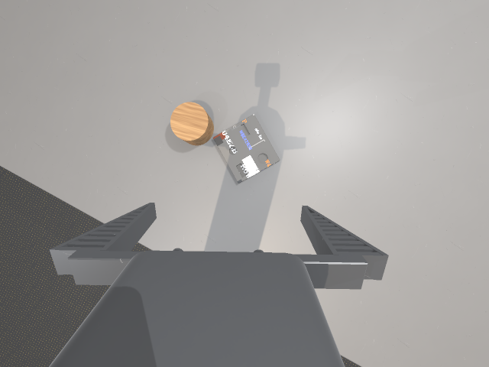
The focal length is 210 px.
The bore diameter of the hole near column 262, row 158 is 1.6 cm.
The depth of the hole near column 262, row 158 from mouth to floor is 0.4 cm.
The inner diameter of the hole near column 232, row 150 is 1.2 cm.
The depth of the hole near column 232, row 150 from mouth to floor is 0.5 cm.
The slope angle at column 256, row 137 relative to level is 0°.
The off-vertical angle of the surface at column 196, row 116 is 90°.
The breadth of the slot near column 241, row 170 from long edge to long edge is 1.0 cm.
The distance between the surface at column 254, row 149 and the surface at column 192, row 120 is 10.2 cm.
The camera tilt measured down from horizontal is 86°.
